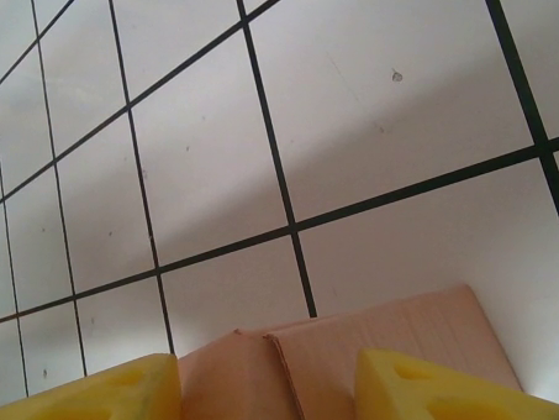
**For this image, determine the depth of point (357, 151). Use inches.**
7.5

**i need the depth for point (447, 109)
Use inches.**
6.6

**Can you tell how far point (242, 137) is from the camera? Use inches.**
9.0

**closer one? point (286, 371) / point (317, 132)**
point (286, 371)

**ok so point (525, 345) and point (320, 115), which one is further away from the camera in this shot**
point (320, 115)

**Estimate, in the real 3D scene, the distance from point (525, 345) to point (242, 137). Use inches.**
5.6

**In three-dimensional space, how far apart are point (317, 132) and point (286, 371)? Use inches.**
5.0

